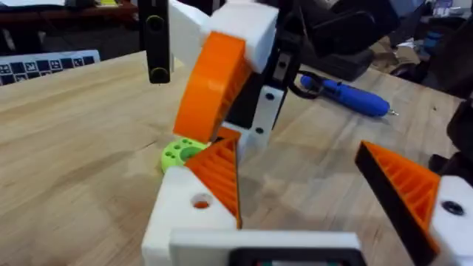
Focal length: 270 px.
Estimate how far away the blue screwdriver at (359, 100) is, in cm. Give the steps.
True span ≈ 24.0 cm
Endpoints: (300, 80), (398, 114)
Span in the image = √((398 − 300)² + (114 − 80)²) = 104 px
Depth = focal length × true span / span in the image = 270 × 24.0 / 104 = 62.3 cm
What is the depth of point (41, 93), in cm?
49.6
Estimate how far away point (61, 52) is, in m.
1.33
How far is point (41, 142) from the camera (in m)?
0.40
